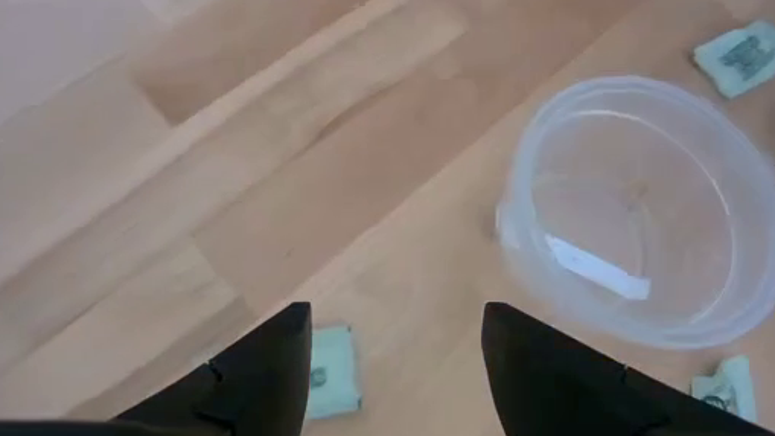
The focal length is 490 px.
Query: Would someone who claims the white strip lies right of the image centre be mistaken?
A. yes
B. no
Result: B. no
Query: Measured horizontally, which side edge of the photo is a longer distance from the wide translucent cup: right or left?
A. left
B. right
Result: A. left
